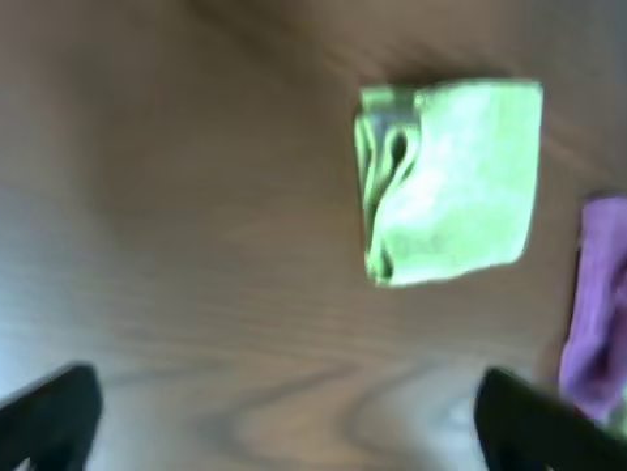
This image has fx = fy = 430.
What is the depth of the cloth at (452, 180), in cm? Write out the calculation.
Real size ≈ 14.1 cm
Opposite edges: (446, 85), (459, 275)
Apparent size = √((459 - 446)² + (275 - 85)²) = 190 px
Depth = focal length · real size / apparent size = 430 · 14.1 / 190 = 31.9 cm
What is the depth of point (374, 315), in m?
0.30
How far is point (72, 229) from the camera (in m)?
0.21
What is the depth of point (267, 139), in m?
0.25
